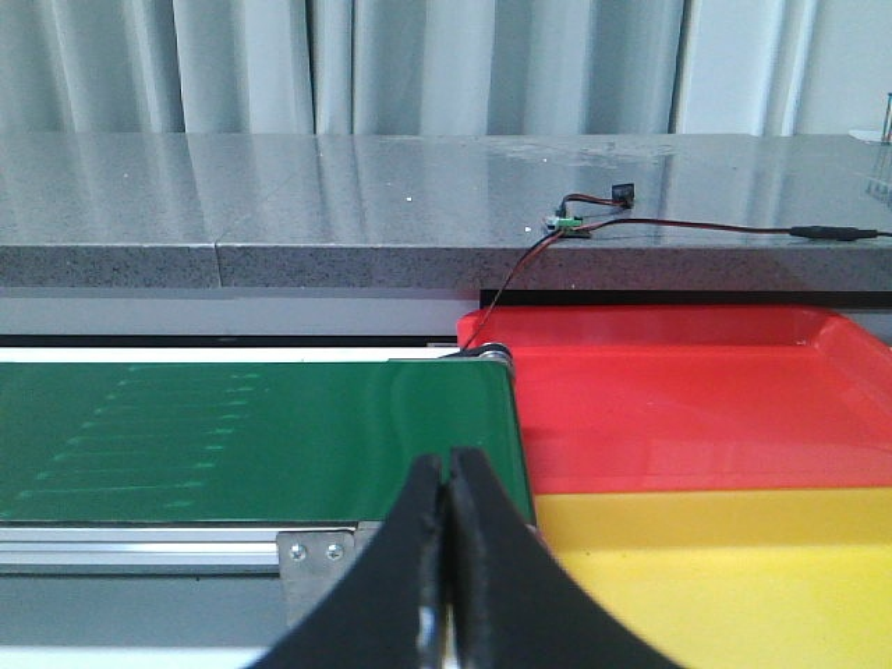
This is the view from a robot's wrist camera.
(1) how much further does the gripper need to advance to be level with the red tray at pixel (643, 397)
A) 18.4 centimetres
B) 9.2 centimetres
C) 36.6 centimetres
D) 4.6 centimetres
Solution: C) 36.6 centimetres
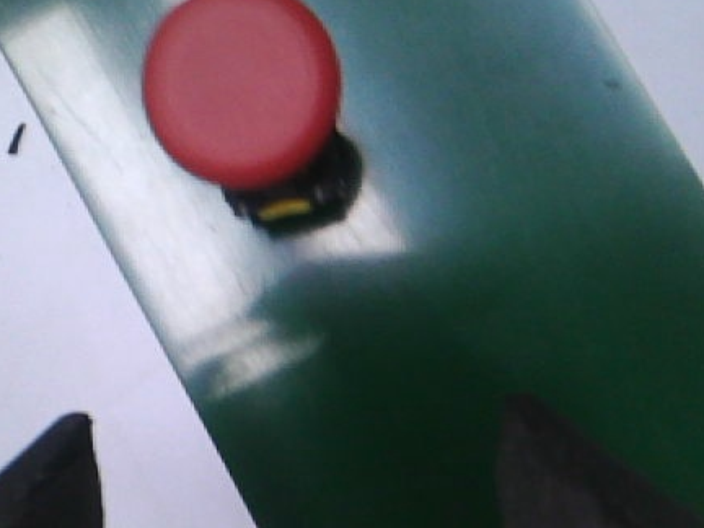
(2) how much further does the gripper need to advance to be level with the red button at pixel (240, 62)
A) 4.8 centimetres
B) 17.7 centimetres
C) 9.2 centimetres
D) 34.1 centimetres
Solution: A) 4.8 centimetres
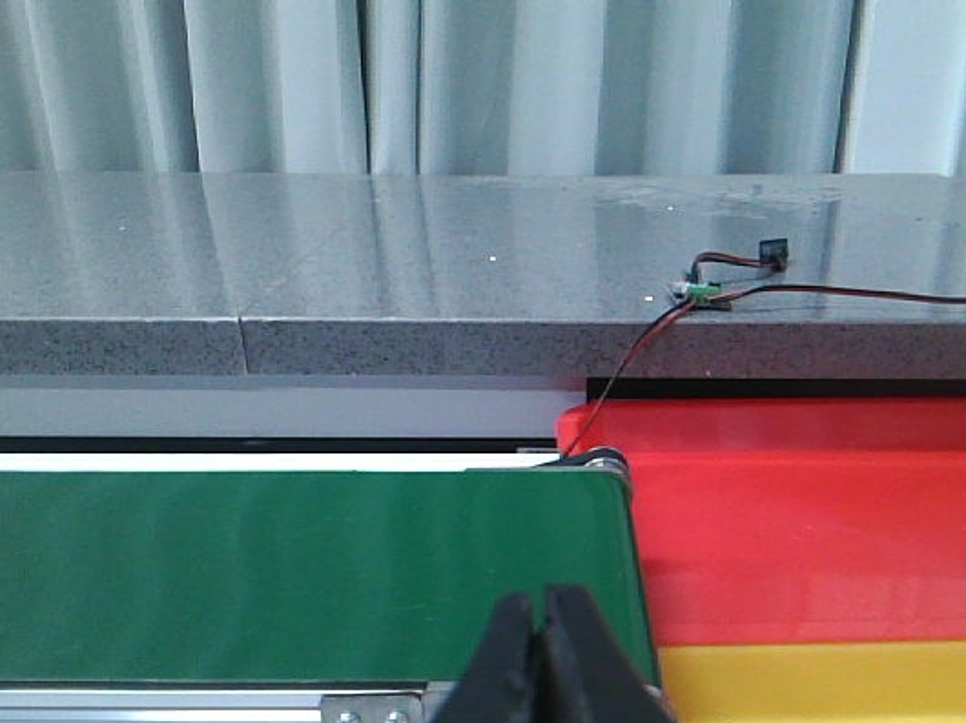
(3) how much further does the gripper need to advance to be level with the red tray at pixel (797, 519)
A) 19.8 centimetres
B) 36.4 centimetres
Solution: B) 36.4 centimetres
